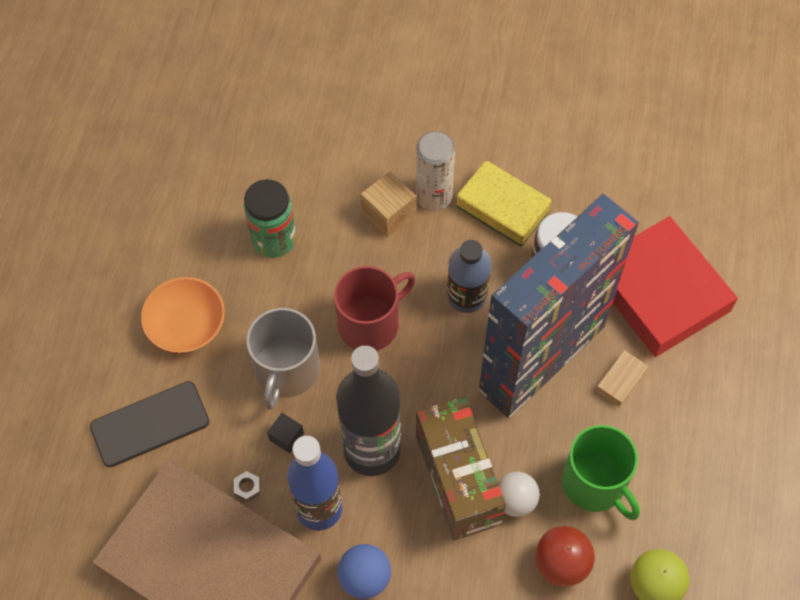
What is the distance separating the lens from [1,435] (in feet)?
5.56

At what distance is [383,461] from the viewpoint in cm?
162.5

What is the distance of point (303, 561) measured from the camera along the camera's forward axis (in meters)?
1.59

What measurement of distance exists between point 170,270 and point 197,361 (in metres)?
0.15

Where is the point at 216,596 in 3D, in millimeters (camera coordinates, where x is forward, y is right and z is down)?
(1567, -226, 365)

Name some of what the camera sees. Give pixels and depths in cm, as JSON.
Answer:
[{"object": "phone", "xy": [149, 424], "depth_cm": 169.3}, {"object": "box", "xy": [202, 546], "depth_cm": 159.5}]

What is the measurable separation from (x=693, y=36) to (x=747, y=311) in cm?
47.5

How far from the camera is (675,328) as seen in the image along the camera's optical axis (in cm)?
171.0

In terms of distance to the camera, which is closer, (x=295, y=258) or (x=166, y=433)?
(x=166, y=433)

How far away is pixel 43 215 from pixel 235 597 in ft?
2.11

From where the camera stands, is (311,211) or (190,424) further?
(311,211)

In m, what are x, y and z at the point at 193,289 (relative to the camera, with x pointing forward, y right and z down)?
(1.772, -0.288, -0.015)

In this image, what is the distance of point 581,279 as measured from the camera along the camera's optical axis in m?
1.48

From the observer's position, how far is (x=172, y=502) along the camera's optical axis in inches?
63.78

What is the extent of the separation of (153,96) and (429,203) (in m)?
0.46

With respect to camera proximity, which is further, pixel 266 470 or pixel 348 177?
pixel 348 177

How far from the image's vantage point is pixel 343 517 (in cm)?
164.4

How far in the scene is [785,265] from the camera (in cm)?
180.1
